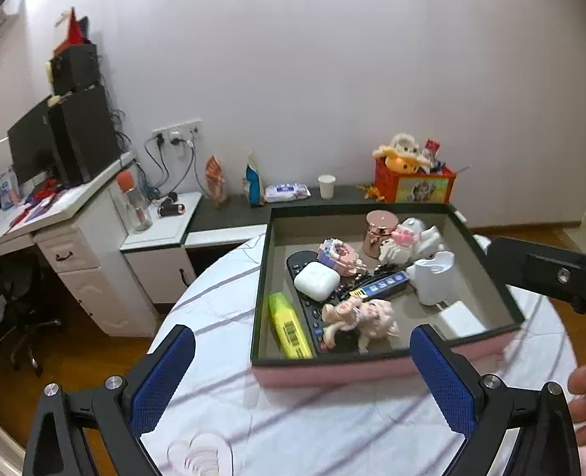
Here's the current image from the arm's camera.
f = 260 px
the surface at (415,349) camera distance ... 9.8 centimetres
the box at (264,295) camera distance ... 27.0 centimetres
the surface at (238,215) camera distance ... 107.2 centimetres
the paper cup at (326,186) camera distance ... 109.9 centimetres
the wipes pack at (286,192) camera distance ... 113.3 centimetres
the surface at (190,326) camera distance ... 28.1 centimetres
